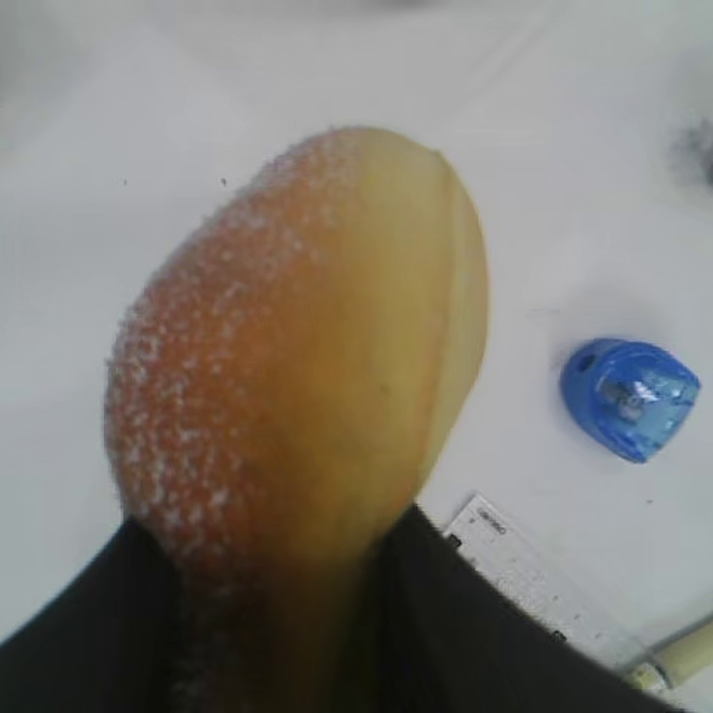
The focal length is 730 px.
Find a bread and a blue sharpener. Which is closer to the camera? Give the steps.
Bread: pixel (299, 403), depth ≈ 8.7 cm
Blue sharpener: pixel (629, 395), depth ≈ 24.1 cm
Compare the depths: 8.7 < 24.1
Closer to the camera: bread
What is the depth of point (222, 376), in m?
0.087
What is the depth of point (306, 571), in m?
0.087
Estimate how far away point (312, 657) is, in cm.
9.0
